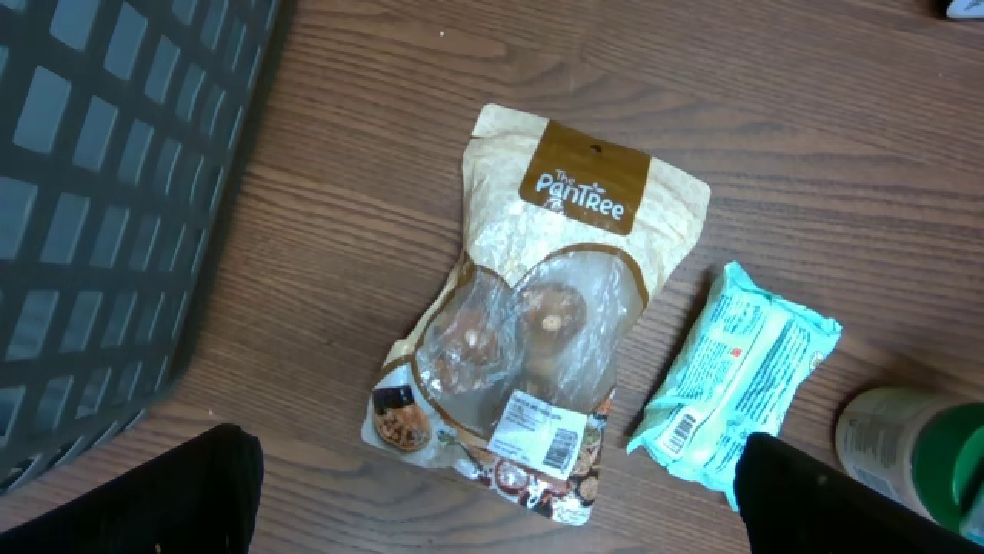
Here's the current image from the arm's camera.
1. Tell me how much farther the gripper must advance to line up with the tan snack pouch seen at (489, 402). Tell me briefly.
It's 15.3 centimetres.
